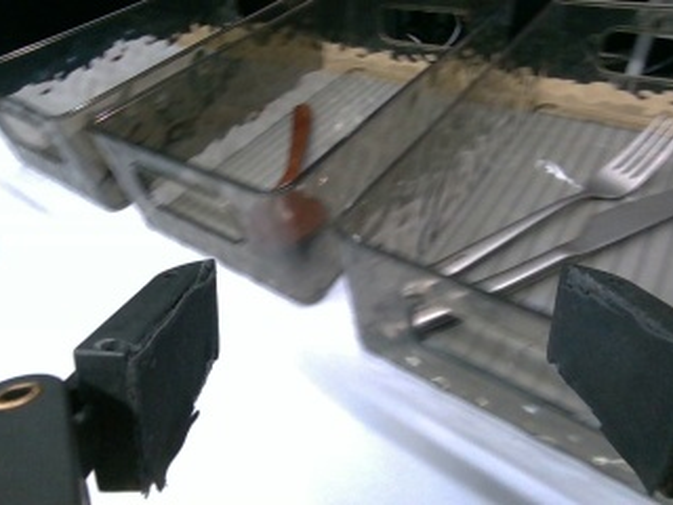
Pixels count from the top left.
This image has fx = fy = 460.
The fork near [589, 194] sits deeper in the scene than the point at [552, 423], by 10.7 cm.
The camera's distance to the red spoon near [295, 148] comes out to 33.6 cm.
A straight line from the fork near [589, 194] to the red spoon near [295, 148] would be 19.7 cm long.
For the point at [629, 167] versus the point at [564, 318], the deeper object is the point at [629, 167].
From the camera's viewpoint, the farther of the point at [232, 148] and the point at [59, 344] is the point at [232, 148].
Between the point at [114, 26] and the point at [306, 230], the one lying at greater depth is the point at [114, 26].
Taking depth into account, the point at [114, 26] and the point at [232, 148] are 19.9 cm apart.
